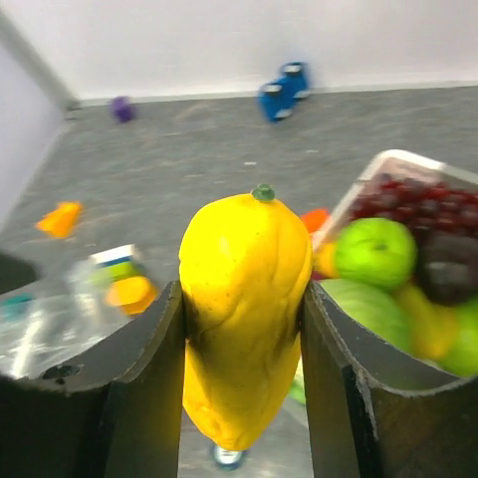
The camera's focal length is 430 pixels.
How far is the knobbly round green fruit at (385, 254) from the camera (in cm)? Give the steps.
Physical size ≈ 6.4 cm
Edge pixels: (338, 240), (413, 263)
Size in the image = √((413 - 338)² + (263 - 240)²) = 78 px
Depth = focal length · physical size / size in the image = 430 · 6.4 / 78 = 35.3 cm
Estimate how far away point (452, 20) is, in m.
0.563
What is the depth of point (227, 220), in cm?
12.1
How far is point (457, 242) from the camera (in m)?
0.355
